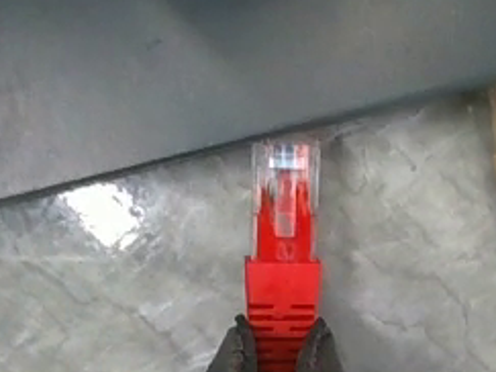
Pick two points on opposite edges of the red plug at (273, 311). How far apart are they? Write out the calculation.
Actual size: about 1.2 cm
Edge pixels: (248, 311), (317, 311)
Size in the image = 317 - 248 = 69 px
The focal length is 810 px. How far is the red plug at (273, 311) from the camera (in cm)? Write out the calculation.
Depth = focal length * actual size / size in the image = 810 * 1.2 / 69 = 14.1 cm
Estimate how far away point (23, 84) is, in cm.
12.7
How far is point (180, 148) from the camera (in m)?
0.129
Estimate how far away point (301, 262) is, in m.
0.139
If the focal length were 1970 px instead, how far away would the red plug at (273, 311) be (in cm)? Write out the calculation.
Depth = focal length * actual size / size in the image = 1970 * 1.2 / 69 = 34.3 cm
